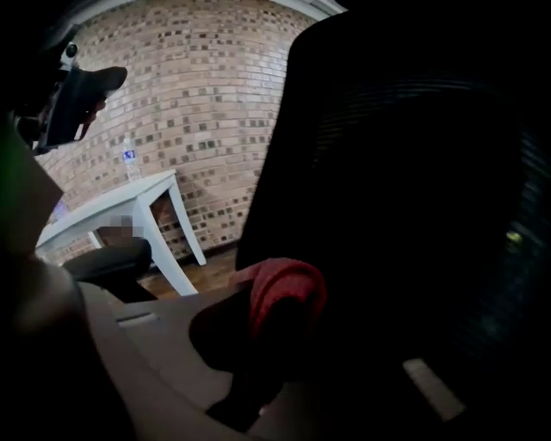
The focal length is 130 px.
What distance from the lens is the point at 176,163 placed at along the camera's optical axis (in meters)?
0.65

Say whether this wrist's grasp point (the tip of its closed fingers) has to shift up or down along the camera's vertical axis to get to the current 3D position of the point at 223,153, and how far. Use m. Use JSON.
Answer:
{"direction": "up", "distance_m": 0.471}

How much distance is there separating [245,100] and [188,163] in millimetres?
565

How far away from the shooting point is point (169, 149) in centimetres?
59.8

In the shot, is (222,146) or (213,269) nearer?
(222,146)

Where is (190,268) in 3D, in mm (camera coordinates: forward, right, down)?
(953, -745, 449)

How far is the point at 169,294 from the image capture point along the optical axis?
0.73m

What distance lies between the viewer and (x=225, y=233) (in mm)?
1034

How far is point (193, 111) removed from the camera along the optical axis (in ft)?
1.88

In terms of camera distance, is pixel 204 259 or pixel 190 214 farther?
pixel 204 259

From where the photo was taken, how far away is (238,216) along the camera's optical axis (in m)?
1.03

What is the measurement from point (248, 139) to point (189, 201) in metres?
0.59

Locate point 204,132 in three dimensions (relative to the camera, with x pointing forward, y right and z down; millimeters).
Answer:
(664, -453, -525)

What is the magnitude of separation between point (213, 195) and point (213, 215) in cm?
16.2

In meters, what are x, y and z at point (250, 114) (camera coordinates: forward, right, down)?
(0.749, -0.180, -0.704)

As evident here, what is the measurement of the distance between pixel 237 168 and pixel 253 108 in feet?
1.44

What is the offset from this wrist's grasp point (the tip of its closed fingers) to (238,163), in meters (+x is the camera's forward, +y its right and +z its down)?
(0.750, -0.269, -0.428)

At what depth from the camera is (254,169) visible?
933 mm

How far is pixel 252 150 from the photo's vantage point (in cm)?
86.8

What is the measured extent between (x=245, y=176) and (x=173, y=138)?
0.54 m

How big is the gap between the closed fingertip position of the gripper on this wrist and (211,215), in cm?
94.2

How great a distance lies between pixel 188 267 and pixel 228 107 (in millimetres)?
1277

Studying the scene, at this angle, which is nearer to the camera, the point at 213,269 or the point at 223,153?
the point at 223,153

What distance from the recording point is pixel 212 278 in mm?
876
